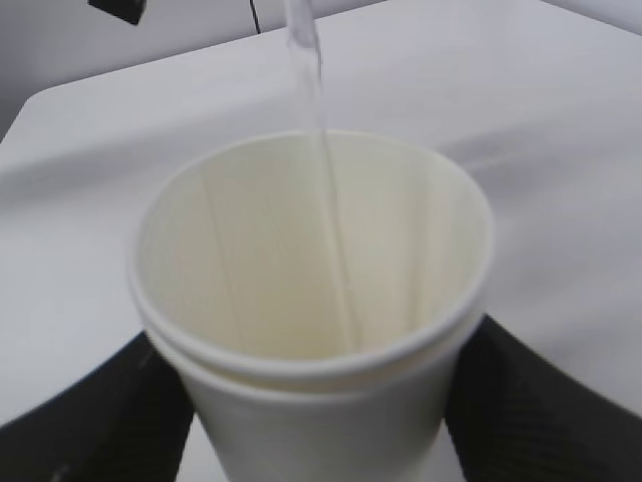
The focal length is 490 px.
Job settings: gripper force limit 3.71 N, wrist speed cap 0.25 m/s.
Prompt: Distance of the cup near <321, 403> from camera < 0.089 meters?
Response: yes

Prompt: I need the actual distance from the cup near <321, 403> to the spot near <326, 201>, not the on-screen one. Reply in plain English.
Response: Roughly 0.057 meters.

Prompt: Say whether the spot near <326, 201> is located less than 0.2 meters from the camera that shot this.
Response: yes

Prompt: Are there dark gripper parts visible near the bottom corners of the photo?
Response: Yes, dark gripper parts show at both the lower left and lower right.

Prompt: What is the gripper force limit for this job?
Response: The gripper force limit is 3.71 N.

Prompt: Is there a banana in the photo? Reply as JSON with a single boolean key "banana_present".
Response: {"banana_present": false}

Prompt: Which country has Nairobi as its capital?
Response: Kenya

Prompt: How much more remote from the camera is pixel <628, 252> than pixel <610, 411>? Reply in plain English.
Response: Pixel <628, 252> is farther by 0.179 meters.

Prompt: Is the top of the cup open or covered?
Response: The top of the cup is open.

